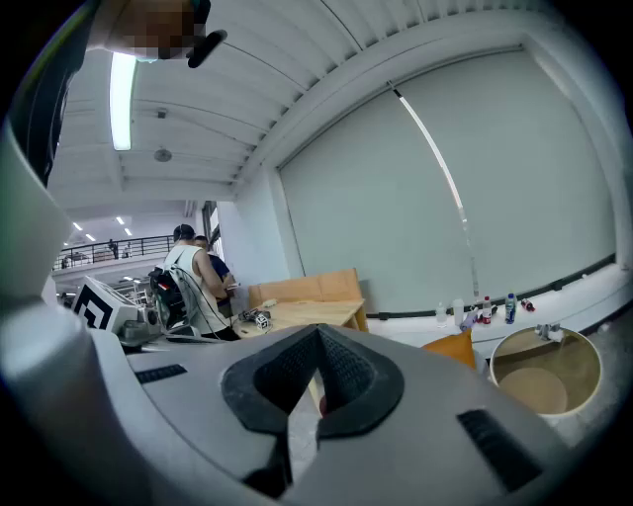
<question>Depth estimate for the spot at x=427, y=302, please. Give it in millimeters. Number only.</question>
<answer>1025</answer>
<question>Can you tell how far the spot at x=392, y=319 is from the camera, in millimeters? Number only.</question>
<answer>1284</answer>
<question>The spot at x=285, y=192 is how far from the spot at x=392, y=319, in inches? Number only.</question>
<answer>77.0</answer>
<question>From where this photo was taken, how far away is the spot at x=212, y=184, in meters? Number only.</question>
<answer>2.175</answer>
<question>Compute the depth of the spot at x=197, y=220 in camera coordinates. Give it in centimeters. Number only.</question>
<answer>544.2</answer>
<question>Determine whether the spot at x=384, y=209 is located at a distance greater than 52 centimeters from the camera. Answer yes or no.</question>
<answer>Yes</answer>
